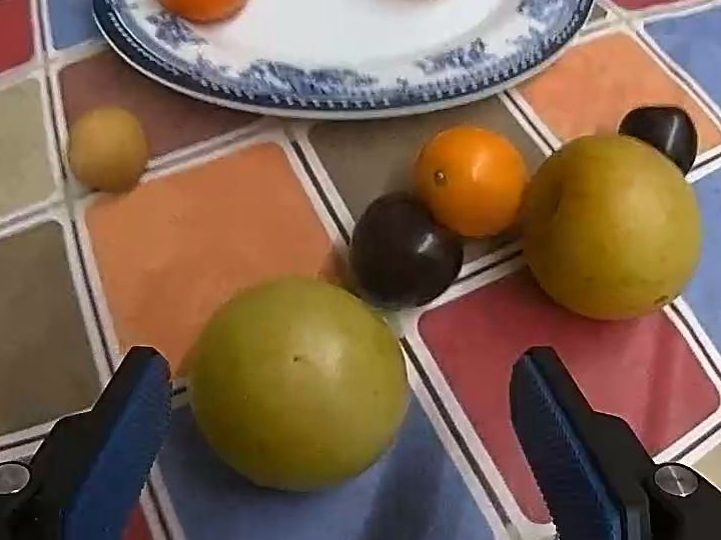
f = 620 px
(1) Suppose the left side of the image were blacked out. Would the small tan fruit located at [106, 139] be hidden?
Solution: Yes
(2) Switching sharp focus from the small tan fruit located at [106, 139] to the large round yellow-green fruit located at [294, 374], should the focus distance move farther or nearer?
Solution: Nearer
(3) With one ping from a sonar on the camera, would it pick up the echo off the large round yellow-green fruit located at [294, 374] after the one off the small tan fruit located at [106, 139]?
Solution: No
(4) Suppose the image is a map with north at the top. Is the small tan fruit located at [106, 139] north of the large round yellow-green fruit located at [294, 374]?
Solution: Yes
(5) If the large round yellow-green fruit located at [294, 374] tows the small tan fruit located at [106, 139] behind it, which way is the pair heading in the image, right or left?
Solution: Right
